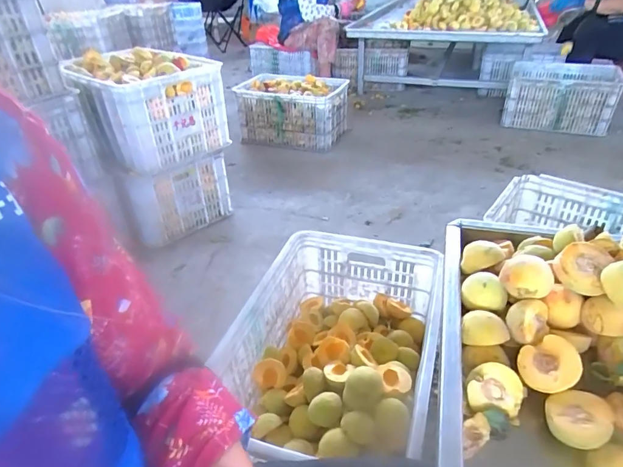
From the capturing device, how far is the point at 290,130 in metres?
2.209

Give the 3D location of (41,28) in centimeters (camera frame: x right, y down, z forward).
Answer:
(-66.3, -50.5, 103.3)

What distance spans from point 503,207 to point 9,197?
1172 millimetres

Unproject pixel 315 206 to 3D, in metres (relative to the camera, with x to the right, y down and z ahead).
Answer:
(0.017, -0.106, 1.647)

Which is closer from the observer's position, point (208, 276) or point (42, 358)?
point (42, 358)

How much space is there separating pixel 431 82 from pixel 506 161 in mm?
850

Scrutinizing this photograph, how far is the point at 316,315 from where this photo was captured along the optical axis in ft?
3.459

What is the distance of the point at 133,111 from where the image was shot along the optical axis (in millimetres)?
1218

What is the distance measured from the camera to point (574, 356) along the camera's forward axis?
17.88 inches

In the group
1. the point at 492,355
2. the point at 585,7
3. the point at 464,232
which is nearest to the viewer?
the point at 492,355

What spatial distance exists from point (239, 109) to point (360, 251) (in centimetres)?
159.8

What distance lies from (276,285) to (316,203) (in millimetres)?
830

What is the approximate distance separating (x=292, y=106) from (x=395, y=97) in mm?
921

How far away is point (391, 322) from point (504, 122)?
1697 millimetres

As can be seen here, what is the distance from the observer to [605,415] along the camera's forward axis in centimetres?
41.8

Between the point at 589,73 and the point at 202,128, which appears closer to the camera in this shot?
the point at 202,128

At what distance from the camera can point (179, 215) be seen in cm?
153.2

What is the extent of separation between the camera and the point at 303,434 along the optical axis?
75.2 cm

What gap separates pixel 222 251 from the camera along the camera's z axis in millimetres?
1465

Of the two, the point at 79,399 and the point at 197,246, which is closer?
the point at 79,399

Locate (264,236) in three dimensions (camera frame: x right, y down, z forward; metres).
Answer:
(-0.169, 0.011, 1.516)

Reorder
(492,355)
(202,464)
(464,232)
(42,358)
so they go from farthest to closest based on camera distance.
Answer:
1. (464,232)
2. (492,355)
3. (202,464)
4. (42,358)

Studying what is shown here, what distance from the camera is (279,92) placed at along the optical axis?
2.163 meters
